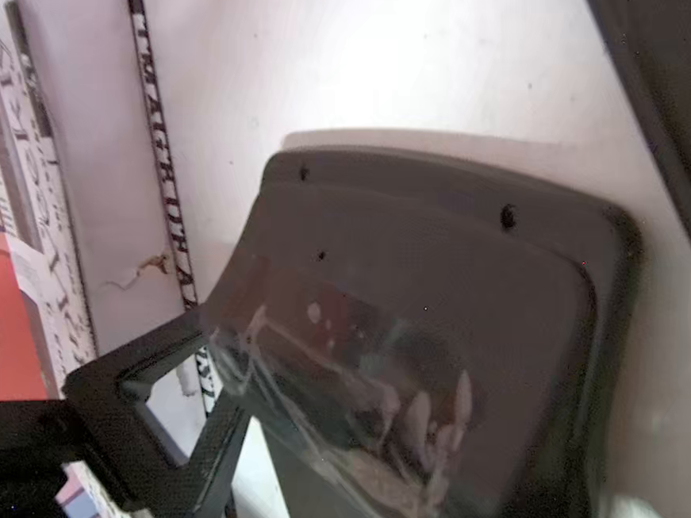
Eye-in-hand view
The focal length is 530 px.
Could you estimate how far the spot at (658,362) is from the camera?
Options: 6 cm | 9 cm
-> 9 cm
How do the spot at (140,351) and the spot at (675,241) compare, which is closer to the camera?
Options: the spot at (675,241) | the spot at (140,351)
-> the spot at (675,241)
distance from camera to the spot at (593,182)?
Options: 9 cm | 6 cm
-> 9 cm
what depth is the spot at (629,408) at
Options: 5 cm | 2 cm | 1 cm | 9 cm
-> 9 cm
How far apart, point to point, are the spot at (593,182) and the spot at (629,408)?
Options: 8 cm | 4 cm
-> 4 cm
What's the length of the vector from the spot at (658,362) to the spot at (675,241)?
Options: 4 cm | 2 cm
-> 2 cm
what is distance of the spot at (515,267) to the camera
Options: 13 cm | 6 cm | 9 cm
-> 9 cm
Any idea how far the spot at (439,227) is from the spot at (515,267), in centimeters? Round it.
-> 2 cm
